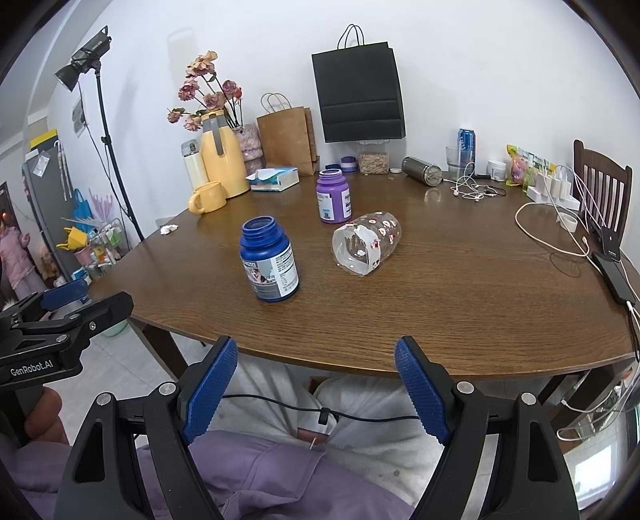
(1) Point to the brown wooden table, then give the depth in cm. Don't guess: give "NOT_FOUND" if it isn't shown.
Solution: (460, 288), 27.8 cm
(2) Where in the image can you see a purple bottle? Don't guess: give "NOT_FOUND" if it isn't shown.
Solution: (334, 196)
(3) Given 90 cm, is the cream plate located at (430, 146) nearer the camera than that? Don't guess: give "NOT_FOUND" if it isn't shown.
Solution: NOT_FOUND
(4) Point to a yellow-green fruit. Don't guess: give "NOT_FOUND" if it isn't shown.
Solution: NOT_FOUND
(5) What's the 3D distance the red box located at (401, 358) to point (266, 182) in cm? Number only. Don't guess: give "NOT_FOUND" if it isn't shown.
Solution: NOT_FOUND
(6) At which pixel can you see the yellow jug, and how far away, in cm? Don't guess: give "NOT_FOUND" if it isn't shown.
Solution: (222, 160), 68.6 cm
